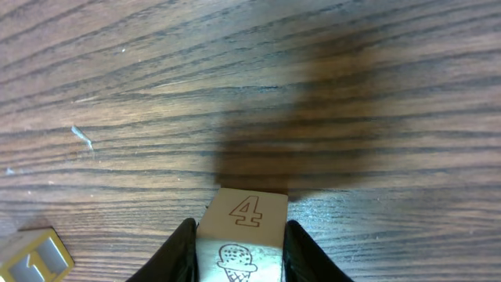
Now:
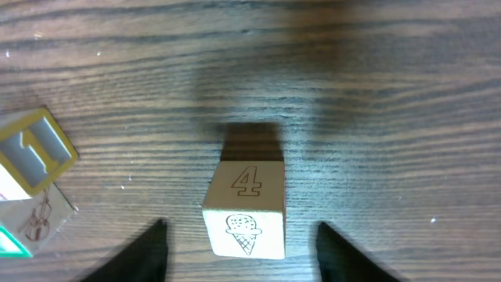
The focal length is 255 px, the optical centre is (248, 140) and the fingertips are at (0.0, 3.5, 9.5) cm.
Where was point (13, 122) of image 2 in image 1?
[24, 247]
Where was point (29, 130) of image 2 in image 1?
[35, 251]
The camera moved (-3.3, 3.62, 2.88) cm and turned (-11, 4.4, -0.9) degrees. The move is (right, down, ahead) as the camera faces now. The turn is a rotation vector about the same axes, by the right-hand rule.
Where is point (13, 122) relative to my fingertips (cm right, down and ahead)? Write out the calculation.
Same point in image 1: (24, 247)
Lens distortion: small
Corrected for the turn = (24, 247) rotated by (11, -4.4, 0.9) degrees = (1, 195)
Disparity in y = 195 - 122 = 73 px
Pixels from centre = 195 - 140 = 55 px
Depth = (focal length * move down - pixels from centre * move ahead) / disparity = (255 * 3.62 - 55 * 2.88) / 73 = (923.1 - 158.4) / 73 = 764.7 / 73 = 10.5 cm
Right of the camera = (x - centre x) * depth / focal length = (13 - 248) * 10.5 / 255 = -9.7 cm
Down from the camera = (y - centre y) * depth / focal length = (122 - 140) * 10.5 / 255 = -0.7 cm
From the fingertips = (right, down, depth) - fingertips = (-9.7, -0.7, 10.5) - (0.0, 3.5, 9.5) = (-9.7, -4.2, 1.0) cm
Between the fingers? no
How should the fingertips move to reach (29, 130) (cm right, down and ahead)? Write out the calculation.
Same point in image 1: (35, 251)
Lens distortion: small
Corrected for the turn = (35, 251) rotated by (11, -4.4, 0.9) degrees = (13, 199)
Disparity in y = 199 - 130 = 69 px
Pixels from centre = 199 - 140 = 59 px
Depth = (focal length * move down - pixels from centre * move ahead) / disparity = (255 * 3.62 - 59 * 2.88) / 69 = (923.1 - 169.92) / 69 = 753.18 / 69 = 10.9 cm
Right of the camera = (x - centre x) * depth / focal length = (29 - 248) * 10.9 / 255 = -9.4 cm
Down from the camera = (y - centre y) * depth / focal length = (130 - 140) * 10.9 / 255 = -0.4 cm
From the fingertips = (right, down, depth) - fingertips = (-9.4, -0.4, 10.9) - (0.0, 3.5, 9.5) = (-9.4, -3.9, 1.4) cm
Between the fingers? no
